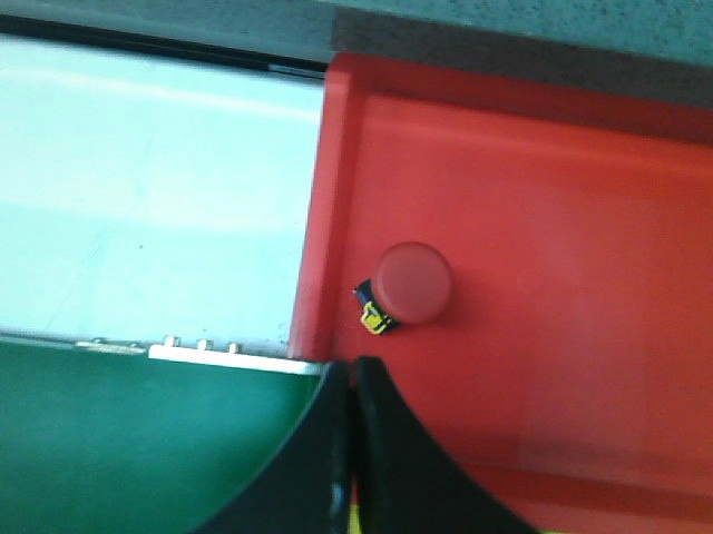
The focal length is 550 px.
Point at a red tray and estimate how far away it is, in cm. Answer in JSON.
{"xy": [578, 367], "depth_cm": 32.2}
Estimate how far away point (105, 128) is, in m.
0.333
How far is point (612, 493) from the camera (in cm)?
29.5
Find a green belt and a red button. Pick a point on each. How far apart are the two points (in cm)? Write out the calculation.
Green belt: pixel (134, 445), depth ≈ 23.6 cm
Red button: pixel (413, 280), depth ≈ 25.1 cm
Difference across the image ≈ 14.0 cm
Depth difference = 25.1 − 23.6 = 1.5 cm
Total distance = √(difference across the image² + depth difference²) = √(14.0² + 1.5²) = 14.1 cm
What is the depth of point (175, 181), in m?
0.330
